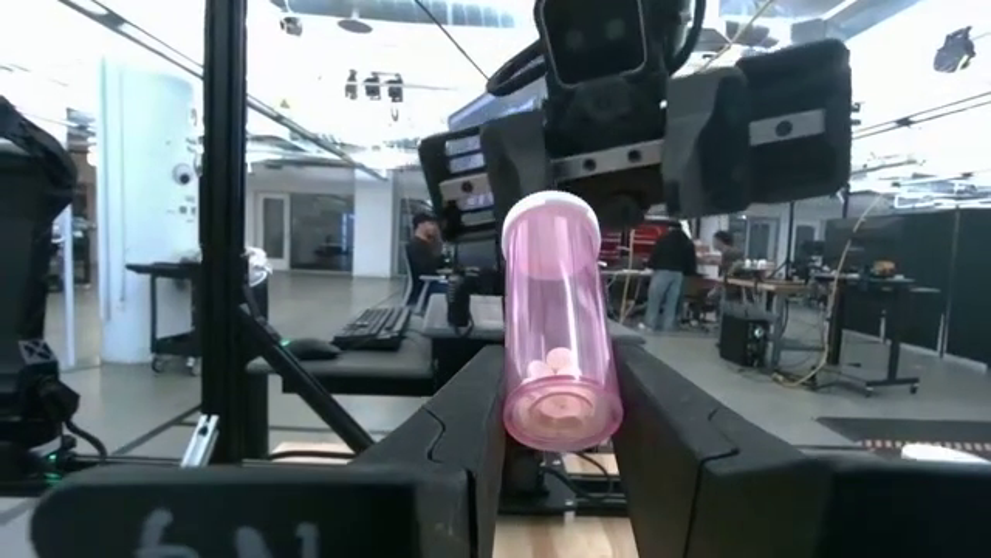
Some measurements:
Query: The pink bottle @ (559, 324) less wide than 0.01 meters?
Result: no
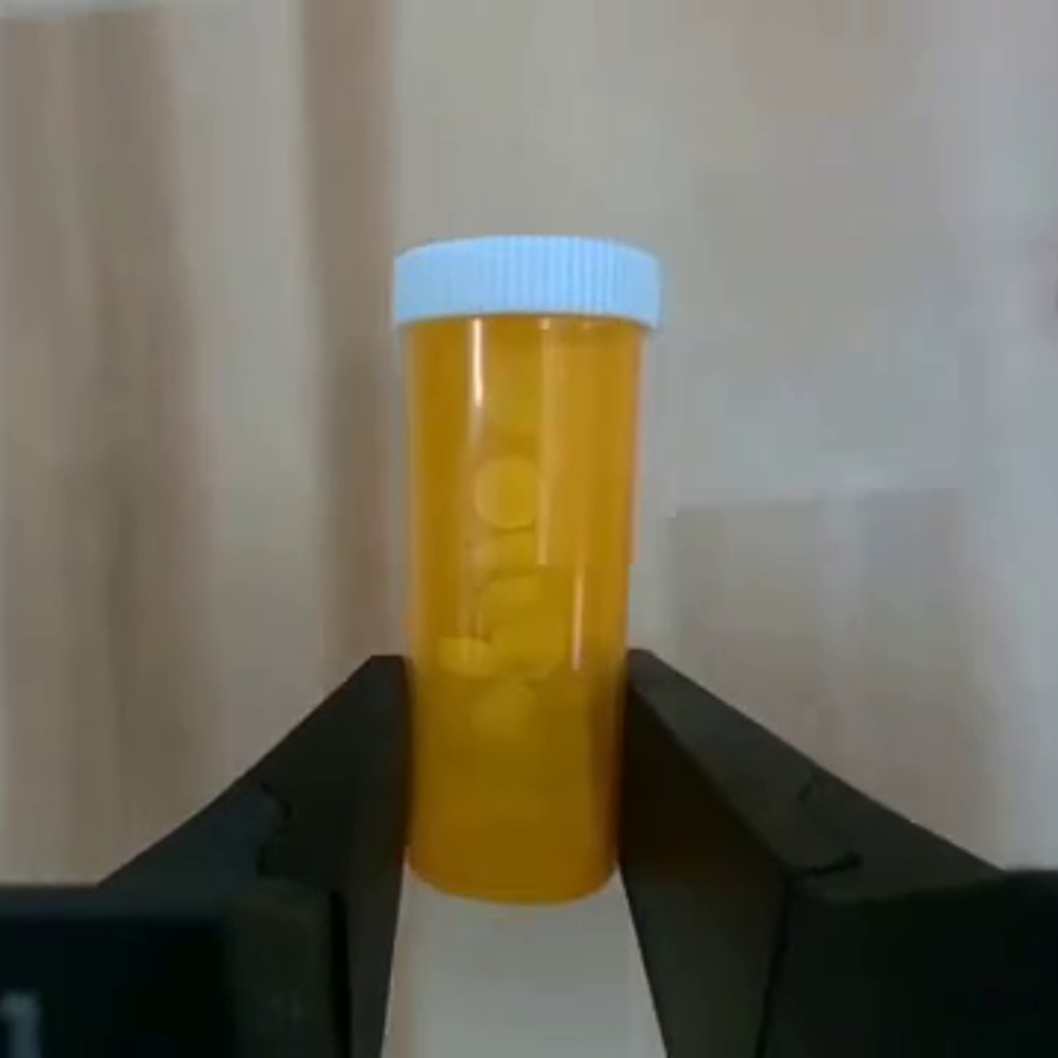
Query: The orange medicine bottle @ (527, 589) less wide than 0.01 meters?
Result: no
